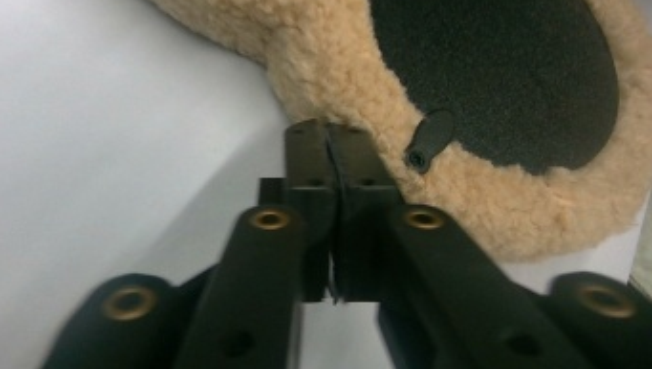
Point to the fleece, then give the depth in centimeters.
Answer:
[272, 10], 9.4 centimeters

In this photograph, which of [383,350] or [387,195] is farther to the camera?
[383,350]

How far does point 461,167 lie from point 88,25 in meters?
0.105

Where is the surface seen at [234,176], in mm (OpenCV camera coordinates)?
(-25, -2, 109)

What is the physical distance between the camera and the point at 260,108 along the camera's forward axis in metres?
0.118

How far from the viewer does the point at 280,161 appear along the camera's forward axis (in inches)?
4.55

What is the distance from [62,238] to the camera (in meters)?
0.089

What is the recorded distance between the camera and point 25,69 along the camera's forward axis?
96mm

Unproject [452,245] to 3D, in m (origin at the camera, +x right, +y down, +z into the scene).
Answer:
(0.020, 0.010, 0.068)

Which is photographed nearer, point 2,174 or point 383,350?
point 2,174

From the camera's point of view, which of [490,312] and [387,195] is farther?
[387,195]

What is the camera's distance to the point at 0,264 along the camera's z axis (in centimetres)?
8.3

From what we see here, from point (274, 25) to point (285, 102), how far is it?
0.077ft

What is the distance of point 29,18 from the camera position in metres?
0.101

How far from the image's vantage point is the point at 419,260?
6.4 cm

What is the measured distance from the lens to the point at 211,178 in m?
0.106

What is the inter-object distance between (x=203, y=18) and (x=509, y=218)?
0.309ft

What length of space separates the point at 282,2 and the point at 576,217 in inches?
3.70
